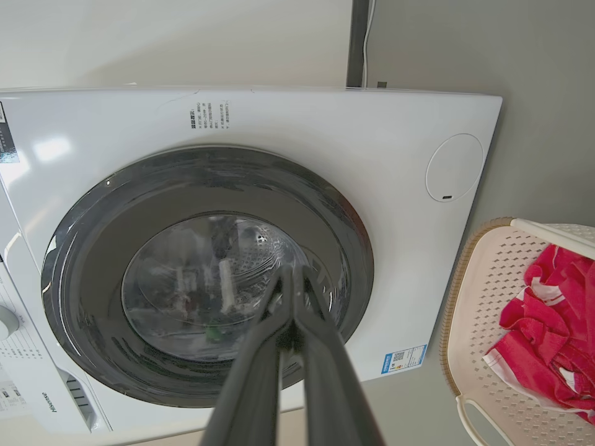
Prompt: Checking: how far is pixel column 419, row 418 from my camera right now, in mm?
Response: roughly 764 mm

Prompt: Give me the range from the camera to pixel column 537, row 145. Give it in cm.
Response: roughly 44.5 cm

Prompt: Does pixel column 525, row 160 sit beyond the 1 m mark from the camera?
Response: no

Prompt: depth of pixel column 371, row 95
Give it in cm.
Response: roughly 43.8 cm

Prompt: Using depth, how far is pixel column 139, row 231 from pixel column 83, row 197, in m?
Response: roughly 0.077 m

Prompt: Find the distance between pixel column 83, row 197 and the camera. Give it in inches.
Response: roughly 15.0 in

